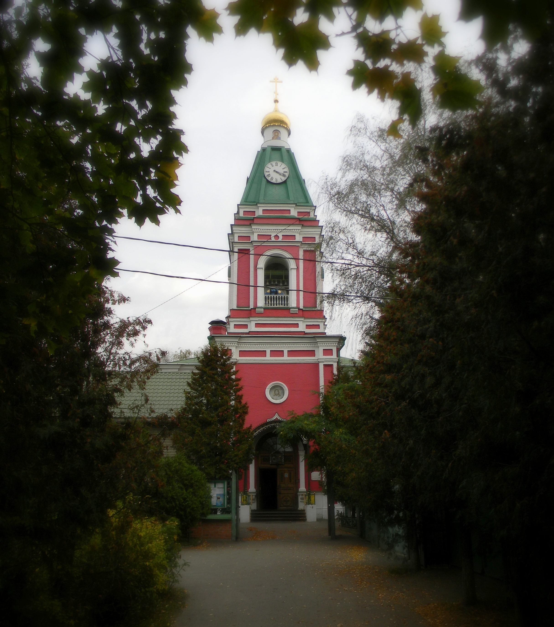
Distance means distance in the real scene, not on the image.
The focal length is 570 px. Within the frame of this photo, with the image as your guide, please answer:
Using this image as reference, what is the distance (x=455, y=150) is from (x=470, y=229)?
0.78 m

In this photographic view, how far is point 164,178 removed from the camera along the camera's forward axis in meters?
4.46

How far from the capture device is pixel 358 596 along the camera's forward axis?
10.1 m

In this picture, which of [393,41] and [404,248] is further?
[404,248]

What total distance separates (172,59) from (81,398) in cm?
510

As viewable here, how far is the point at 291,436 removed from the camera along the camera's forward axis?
19.0m

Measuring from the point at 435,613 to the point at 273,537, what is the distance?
1132cm

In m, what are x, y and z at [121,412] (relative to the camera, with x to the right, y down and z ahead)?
(-2.57, 1.64, 9.47)

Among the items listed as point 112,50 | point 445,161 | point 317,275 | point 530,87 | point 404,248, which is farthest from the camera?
point 317,275

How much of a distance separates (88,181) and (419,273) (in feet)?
13.4

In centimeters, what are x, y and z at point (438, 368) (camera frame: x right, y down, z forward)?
(192, 65, 681)

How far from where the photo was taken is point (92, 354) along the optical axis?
8.41m

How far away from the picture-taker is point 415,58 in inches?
127

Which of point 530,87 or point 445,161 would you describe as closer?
point 530,87

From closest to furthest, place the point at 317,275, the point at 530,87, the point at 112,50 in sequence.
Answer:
the point at 112,50, the point at 530,87, the point at 317,275

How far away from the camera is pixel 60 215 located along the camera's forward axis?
4.77m

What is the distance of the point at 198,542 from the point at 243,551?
8.08 feet

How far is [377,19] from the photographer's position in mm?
2775

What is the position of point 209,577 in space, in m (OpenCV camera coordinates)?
(-1.43, 5.57, 12.08)

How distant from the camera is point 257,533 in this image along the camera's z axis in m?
20.1

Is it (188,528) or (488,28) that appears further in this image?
(188,528)

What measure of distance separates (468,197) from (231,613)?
289 inches

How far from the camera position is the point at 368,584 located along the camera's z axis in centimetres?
1113
